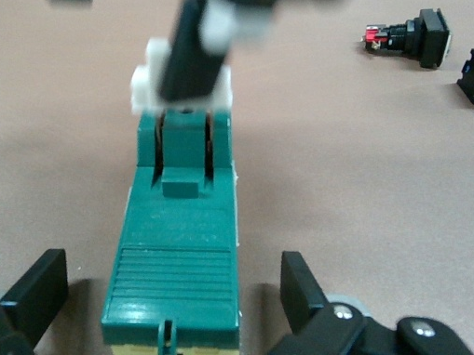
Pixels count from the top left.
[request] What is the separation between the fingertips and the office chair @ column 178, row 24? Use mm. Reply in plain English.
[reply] I don't see any office chair in this image.
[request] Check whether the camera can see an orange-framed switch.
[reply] no
